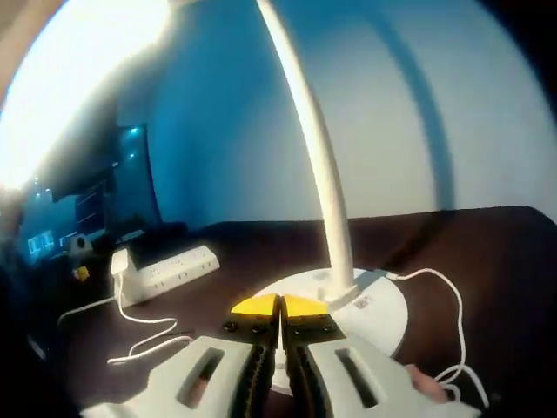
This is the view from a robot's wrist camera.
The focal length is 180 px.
Estimate the depth separation of pixel 222,149 relative to pixel 242,244. Report lengths in cm. about 33.4 cm
Estimate the depth separation of pixel 219,78 relative to pixel 229,236. Report lengths in cm. about 12.6 cm
Estimate the depth separation of pixel 311,207 relative to pixel 351,222. Report lengths in cm. about 14.3 cm
Find the depth of pixel 160,281. Report lengths in cm. about 22.5 cm
